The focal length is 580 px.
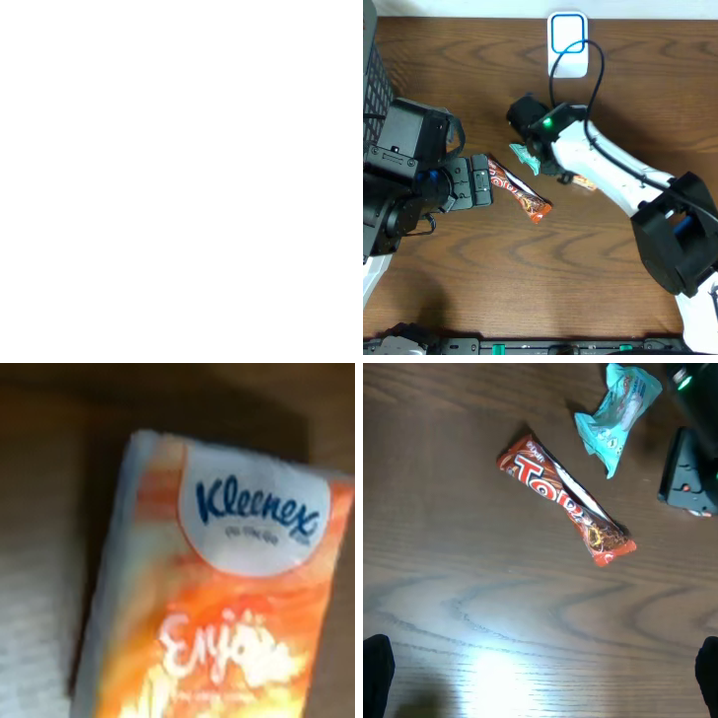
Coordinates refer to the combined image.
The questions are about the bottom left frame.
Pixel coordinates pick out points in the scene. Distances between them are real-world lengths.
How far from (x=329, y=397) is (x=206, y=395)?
36 mm

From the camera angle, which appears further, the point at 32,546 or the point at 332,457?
the point at 332,457

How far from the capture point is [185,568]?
0.370 ft

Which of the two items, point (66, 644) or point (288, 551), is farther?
point (66, 644)

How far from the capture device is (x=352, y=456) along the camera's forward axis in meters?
0.164

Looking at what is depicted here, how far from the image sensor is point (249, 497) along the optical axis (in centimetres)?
11.3

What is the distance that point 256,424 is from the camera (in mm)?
153

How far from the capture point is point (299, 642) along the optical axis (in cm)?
12.4

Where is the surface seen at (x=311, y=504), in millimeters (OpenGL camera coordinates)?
(27, 8, -117)

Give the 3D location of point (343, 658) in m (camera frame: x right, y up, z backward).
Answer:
(0.050, -0.035, -0.176)

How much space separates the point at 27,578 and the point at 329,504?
73mm

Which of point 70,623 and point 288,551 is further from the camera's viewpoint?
point 70,623

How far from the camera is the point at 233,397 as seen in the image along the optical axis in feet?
0.490

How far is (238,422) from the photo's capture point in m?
0.151

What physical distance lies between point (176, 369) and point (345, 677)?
10.4 cm

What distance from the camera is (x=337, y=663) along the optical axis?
176 millimetres
